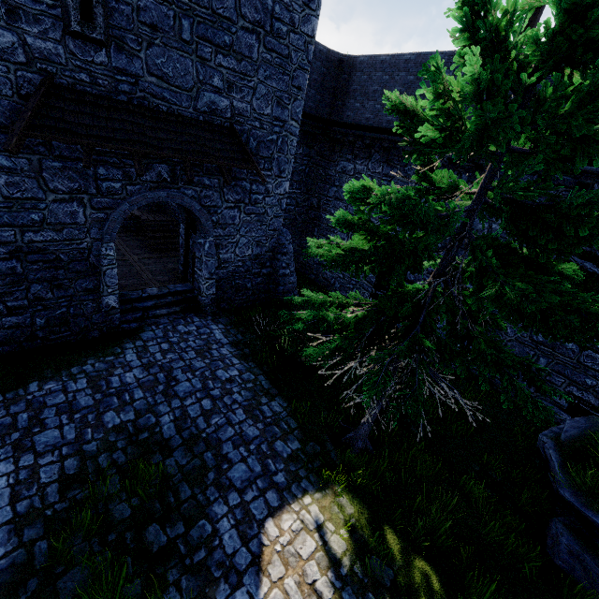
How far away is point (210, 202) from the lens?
32.9ft

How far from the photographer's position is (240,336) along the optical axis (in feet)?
35.2

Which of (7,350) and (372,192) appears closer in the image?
(372,192)

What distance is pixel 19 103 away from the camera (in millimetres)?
6289

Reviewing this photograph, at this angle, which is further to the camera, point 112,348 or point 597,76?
point 112,348

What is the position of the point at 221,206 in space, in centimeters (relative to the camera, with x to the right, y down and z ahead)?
(-271, -322, 1037)

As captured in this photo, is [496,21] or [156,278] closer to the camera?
[496,21]

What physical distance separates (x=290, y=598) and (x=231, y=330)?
24.9 feet

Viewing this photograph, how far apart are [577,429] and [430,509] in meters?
4.12

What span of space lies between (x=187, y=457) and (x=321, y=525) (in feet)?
10.0

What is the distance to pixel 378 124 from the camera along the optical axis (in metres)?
12.7

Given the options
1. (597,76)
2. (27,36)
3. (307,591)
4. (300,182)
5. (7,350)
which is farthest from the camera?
(300,182)

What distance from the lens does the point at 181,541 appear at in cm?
514

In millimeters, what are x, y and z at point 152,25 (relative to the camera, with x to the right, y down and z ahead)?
(-3486, -6473, 7082)

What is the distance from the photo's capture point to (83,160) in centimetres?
676

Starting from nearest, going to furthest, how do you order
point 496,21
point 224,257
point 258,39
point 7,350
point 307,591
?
point 496,21, point 307,591, point 7,350, point 258,39, point 224,257

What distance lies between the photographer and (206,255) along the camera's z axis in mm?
10711

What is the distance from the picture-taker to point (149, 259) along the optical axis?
43.9 ft

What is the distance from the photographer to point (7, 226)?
704cm

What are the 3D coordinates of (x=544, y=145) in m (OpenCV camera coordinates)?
(3.04, -1.91, 3.71)

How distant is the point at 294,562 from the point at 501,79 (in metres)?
7.25

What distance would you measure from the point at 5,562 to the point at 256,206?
10.5 m

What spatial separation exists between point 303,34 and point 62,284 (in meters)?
10.5
